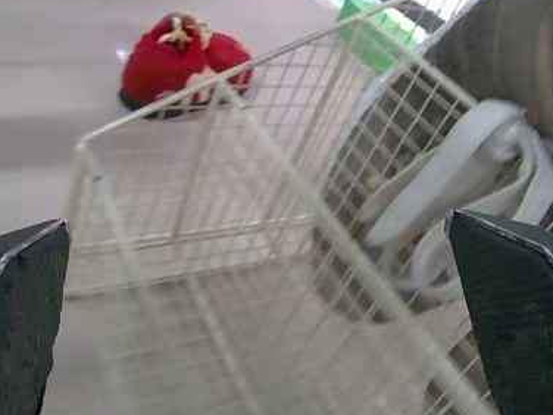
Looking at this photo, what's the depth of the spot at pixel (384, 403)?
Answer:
Around 34.3 cm
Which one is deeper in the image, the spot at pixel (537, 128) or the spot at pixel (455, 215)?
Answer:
The spot at pixel (537, 128)
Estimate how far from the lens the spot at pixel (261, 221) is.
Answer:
Around 40.4 cm
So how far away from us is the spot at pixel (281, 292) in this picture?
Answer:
Around 37.9 cm
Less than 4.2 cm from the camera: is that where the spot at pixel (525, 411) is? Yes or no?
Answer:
No
